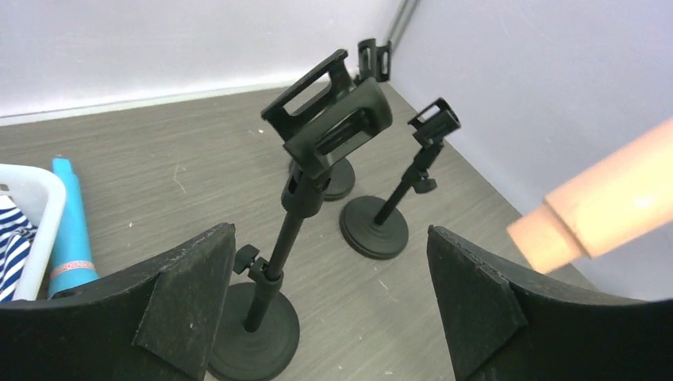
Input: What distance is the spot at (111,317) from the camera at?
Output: about 68 mm
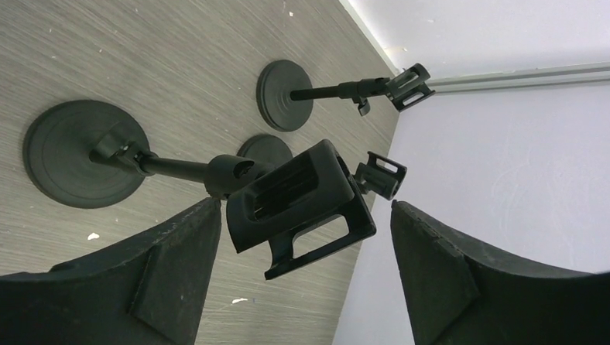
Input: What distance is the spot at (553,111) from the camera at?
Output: about 628 mm
